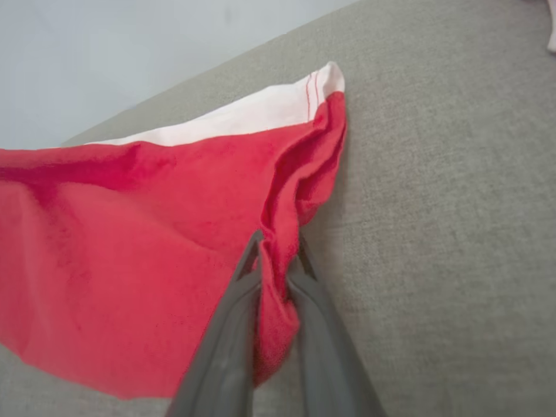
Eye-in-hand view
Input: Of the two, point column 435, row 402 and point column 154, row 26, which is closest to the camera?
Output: point column 435, row 402
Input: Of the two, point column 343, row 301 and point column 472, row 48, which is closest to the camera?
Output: point column 343, row 301
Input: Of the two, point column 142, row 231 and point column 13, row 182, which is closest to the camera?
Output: point column 142, row 231
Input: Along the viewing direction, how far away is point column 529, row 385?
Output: approximately 70 millimetres
